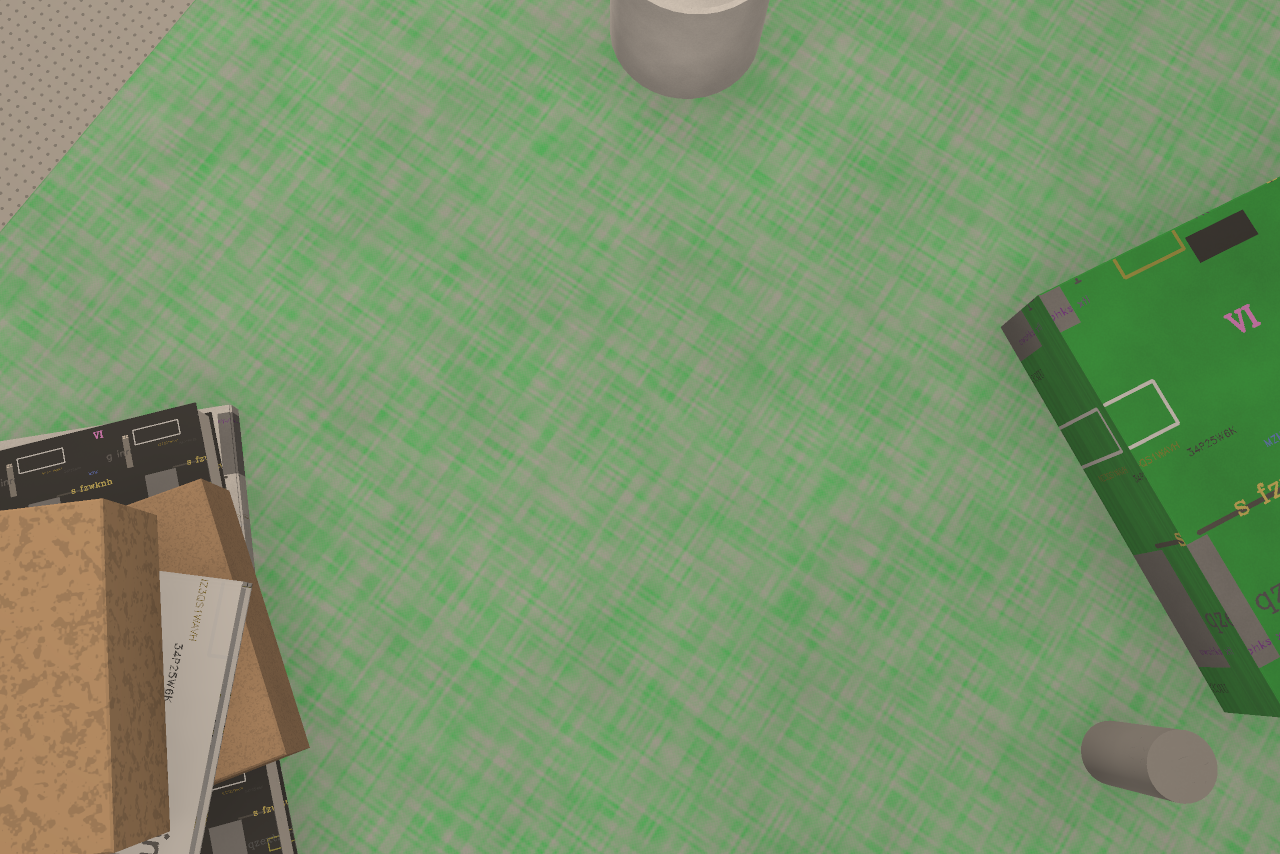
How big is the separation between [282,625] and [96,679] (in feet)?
0.457

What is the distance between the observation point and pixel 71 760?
15.43 inches

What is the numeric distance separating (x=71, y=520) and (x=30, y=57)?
145.9cm

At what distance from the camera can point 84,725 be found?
0.394 metres

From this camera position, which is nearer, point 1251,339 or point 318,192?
point 1251,339

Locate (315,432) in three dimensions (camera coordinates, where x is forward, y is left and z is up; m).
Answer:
(0.554, 0.161, -0.003)

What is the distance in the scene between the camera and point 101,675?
0.398 meters

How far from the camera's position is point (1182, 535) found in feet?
1.638

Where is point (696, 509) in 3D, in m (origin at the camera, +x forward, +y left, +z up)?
(0.551, -0.028, -0.041)

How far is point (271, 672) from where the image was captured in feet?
1.563

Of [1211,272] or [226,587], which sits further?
[1211,272]

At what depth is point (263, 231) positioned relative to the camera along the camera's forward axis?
1.886ft

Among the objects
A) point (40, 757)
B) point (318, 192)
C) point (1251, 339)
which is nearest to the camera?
point (40, 757)

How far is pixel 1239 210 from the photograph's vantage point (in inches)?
20.91

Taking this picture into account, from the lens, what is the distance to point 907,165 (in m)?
0.590

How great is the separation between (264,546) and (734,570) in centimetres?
22.9

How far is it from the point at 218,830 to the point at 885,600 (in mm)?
321

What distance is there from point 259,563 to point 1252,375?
1.562 ft

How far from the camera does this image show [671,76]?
0.574 meters

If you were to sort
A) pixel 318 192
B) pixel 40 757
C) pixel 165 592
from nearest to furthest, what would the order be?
pixel 40 757 → pixel 165 592 → pixel 318 192

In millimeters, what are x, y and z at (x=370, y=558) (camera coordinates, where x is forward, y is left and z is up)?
(542, 131, -64)

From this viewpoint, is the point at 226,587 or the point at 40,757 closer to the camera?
the point at 40,757

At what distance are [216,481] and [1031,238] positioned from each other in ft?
1.402
